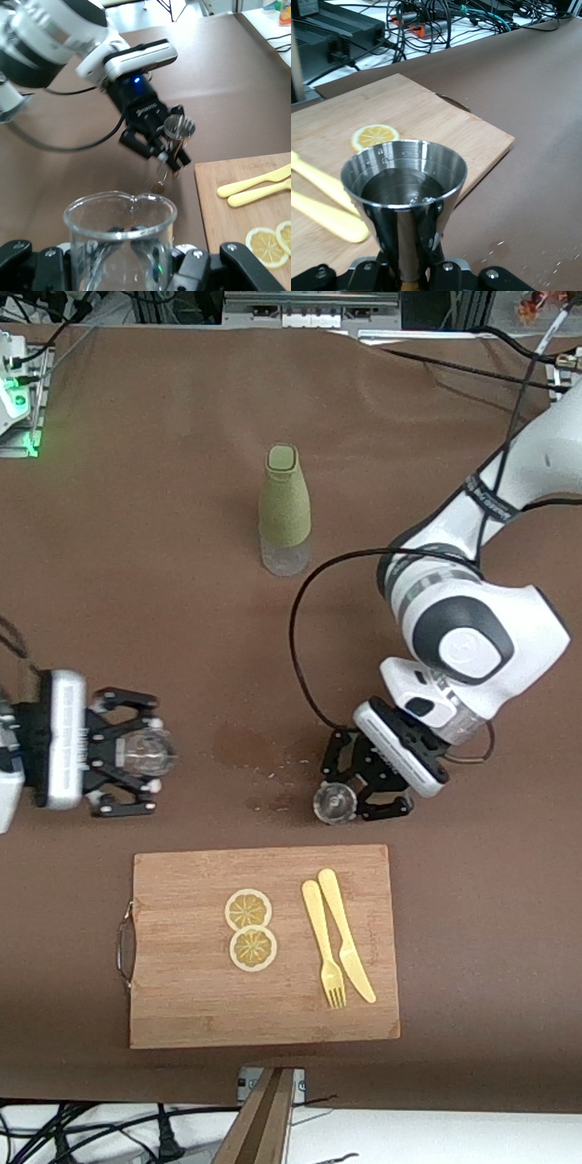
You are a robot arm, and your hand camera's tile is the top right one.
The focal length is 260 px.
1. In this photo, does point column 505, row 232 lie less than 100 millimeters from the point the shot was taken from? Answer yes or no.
No
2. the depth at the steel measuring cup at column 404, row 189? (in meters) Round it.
~0.12 meters
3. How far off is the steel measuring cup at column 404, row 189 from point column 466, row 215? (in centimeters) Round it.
~19 centimeters
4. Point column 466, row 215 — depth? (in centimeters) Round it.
~30 centimeters
